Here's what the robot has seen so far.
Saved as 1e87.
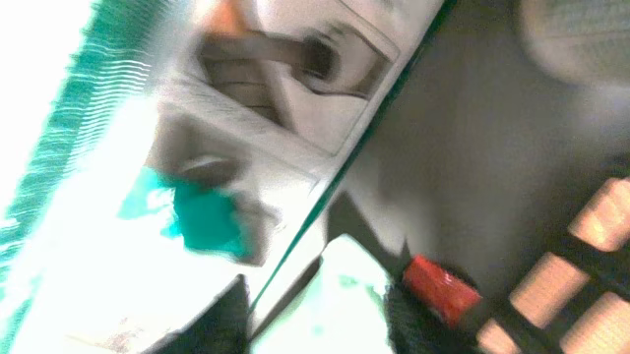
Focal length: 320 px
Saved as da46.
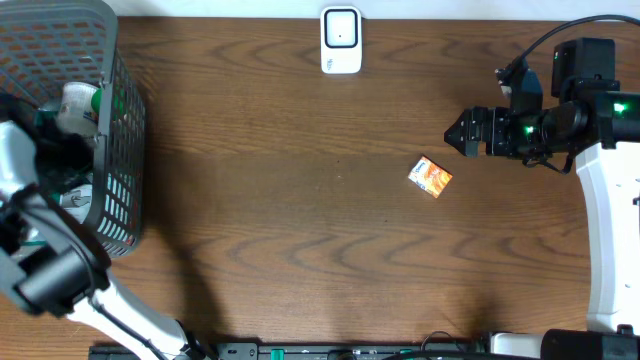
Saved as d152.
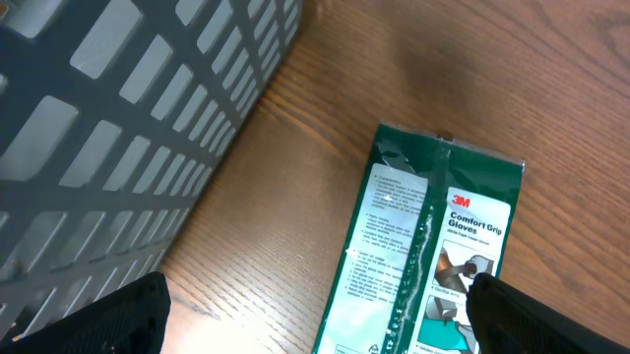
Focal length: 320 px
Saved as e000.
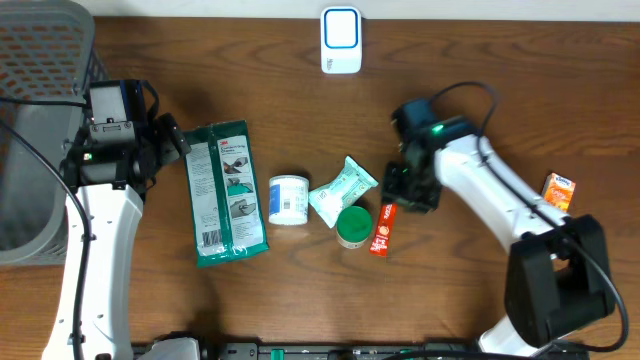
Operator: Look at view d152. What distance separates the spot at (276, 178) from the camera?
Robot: ~11.8 in
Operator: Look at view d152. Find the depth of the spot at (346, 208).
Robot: ~11.6 in
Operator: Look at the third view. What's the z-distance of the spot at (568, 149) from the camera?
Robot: ~11.8 in
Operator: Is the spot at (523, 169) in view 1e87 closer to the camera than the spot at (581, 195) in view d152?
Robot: yes
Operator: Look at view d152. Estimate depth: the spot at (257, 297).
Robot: ~11.2 in
